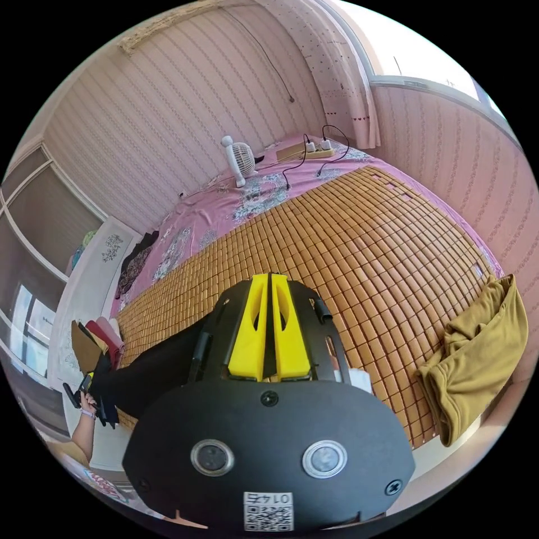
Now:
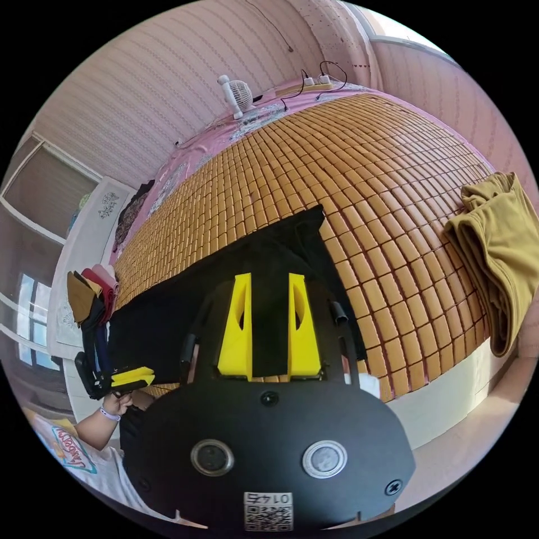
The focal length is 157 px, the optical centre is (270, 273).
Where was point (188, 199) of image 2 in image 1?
[195, 287]
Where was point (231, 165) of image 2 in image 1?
[236, 262]
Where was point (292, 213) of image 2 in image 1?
hidden
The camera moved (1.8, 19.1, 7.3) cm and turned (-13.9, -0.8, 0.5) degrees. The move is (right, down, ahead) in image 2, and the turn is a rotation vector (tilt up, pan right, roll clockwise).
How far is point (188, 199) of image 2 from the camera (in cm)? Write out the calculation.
Match in image 1: (195, 287)
Lens distortion: too large to triangulate
Estimated depth ≈ 49.1 cm
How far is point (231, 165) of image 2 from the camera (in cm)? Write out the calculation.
Match in image 1: (236, 262)
Lens distortion: too large to triangulate
Estimated depth ≈ 43.7 cm
